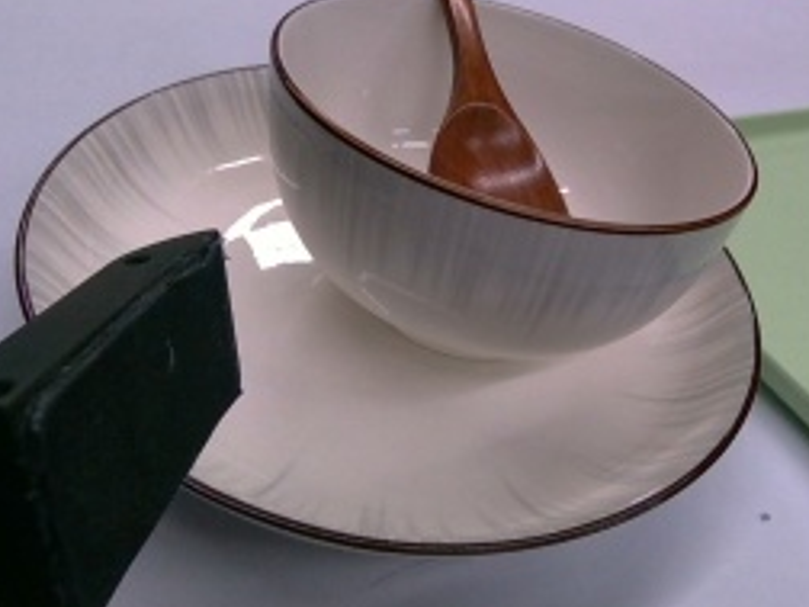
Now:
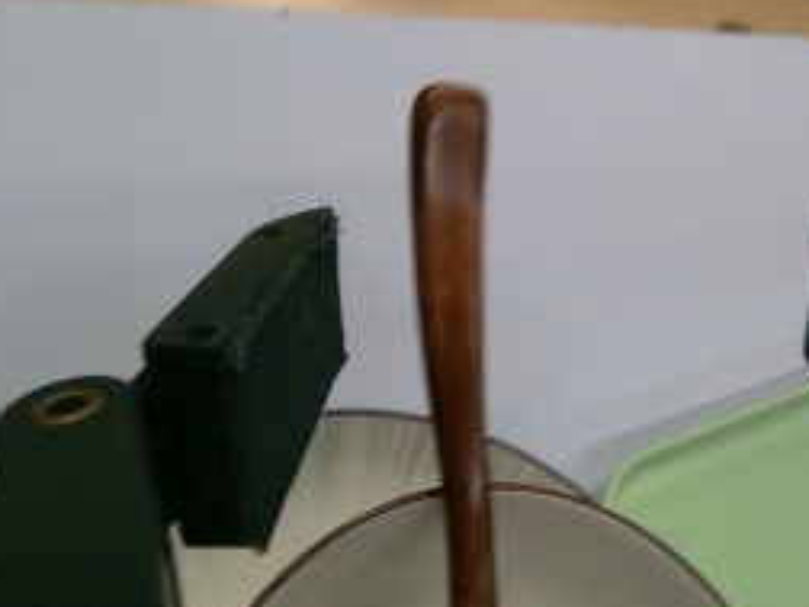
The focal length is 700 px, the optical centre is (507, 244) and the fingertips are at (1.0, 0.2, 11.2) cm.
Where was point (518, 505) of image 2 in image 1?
[498, 15]
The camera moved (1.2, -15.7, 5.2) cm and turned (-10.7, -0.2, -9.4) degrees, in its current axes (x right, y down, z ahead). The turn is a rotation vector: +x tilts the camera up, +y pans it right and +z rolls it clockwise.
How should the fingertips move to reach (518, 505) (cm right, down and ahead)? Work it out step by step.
Same point in image 1: (498, 15)
Lens distortion: small
Without the rotation = (498, 15) rotated by (10.7, 0.2, 9.4) degrees = (552, -138)
Disparity in y = -138 − 505 = -643 px
Pixels from centre = -138 − 244 = -382 px
Depth = (focal length × move down − pixels from centre × move ahead) ÷ disparity = (700 × (-15.7) − (-382) × 5.2) ÷ (-643) = (-10990 − (-1986.4)) ÷ (-643) = -9003.6 ÷ (-643) = 14.0 cm
Right of the camera = (x − centre x) × depth ÷ focal length = (518 − 507) × 14.0 ÷ 700 = 0.2 cm
Down from the camera = (y − centre y) × depth ÷ focal length = (505 − 244) × 14.0 ÷ 700 = 5.2 cm
From the fingertips = (right, down, depth) − fingertips = (0.2, 5.2, 14.0) − (1.0, 0.2, 11.2) = (-0.8, 5.0, 2.8) cm
Between the fingers? no
